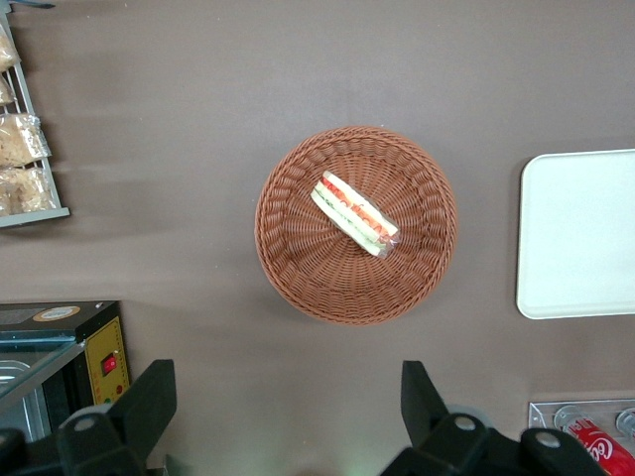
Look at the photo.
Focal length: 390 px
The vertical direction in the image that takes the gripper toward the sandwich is up.
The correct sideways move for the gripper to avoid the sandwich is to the left.
